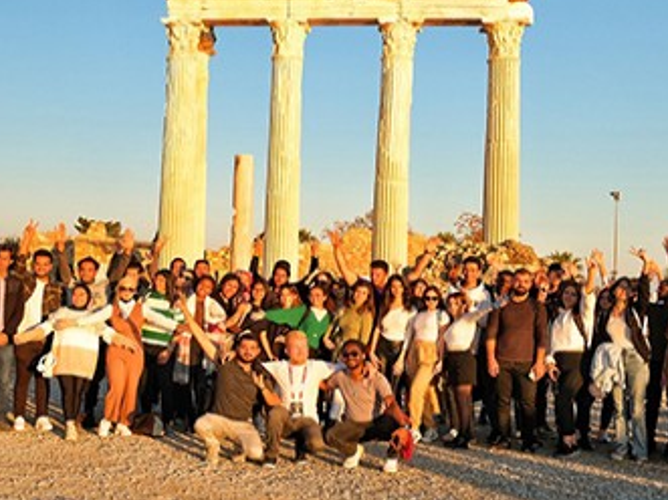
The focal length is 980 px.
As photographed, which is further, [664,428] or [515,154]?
[515,154]

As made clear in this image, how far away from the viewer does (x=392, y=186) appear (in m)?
24.3

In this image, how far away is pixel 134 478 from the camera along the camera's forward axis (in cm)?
728

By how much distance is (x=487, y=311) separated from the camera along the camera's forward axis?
988 centimetres

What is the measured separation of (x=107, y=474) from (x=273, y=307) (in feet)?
11.4

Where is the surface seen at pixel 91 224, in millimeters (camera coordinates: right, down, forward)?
(-11933, -1253, 47565)

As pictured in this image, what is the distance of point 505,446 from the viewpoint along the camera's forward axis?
971 centimetres

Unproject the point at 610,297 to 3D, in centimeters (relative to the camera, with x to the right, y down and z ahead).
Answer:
(262, 45, 978)

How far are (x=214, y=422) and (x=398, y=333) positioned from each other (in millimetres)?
2458

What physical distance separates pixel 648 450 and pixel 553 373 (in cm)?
120

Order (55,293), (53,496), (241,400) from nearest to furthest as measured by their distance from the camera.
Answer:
(53,496) → (241,400) → (55,293)

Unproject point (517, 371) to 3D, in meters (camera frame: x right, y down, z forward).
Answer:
(1.69, 1.14, 9.43)

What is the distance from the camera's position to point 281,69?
80.3 feet

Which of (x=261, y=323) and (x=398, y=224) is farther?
(x=398, y=224)

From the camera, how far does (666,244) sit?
1010 cm

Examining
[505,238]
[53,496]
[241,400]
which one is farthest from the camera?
[505,238]

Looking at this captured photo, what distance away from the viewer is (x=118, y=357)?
9.25m

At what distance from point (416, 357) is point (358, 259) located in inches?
1081

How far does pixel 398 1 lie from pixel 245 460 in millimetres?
18212

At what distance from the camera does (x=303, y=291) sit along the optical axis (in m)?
10.6

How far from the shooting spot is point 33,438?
8.89 m

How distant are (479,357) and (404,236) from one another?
48.3ft

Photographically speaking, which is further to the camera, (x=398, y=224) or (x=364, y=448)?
(x=398, y=224)
